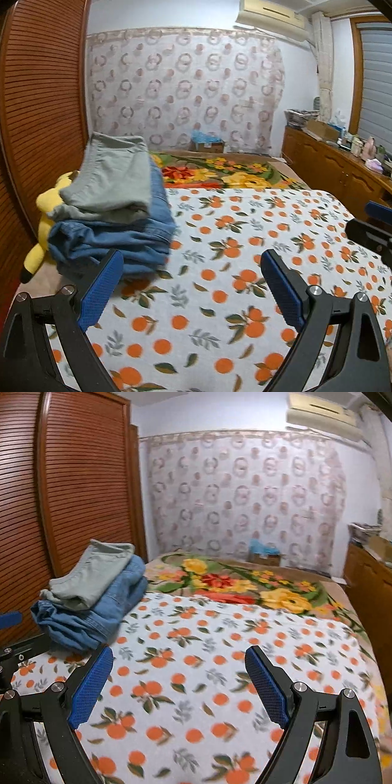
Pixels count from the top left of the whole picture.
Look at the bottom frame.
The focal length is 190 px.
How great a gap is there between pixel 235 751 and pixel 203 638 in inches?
9.21

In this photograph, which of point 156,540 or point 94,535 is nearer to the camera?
point 94,535

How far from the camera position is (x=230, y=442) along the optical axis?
1.629 metres

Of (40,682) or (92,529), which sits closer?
(40,682)

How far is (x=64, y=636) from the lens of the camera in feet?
1.025

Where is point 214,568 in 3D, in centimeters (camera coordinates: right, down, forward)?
(13.3, -14.1, 139.6)

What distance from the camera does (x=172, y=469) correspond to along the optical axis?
1.984 m

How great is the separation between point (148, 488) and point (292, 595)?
212.5 cm

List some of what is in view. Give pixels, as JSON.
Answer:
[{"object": "slatted brown wooden wardrobe doors", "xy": [11, 494]}]

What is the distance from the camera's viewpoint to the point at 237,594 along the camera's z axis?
106.9 centimetres

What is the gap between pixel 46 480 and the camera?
64.2 centimetres

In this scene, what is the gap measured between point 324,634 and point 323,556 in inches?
72.99

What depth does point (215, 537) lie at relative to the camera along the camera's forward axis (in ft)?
7.138

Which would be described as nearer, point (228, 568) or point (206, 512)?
point (228, 568)

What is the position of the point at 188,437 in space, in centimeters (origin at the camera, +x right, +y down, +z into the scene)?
(-3.2, -179.3, 173.9)

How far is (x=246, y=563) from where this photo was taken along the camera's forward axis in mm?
1492

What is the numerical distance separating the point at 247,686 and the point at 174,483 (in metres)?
2.320

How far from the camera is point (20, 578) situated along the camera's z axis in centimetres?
64.0
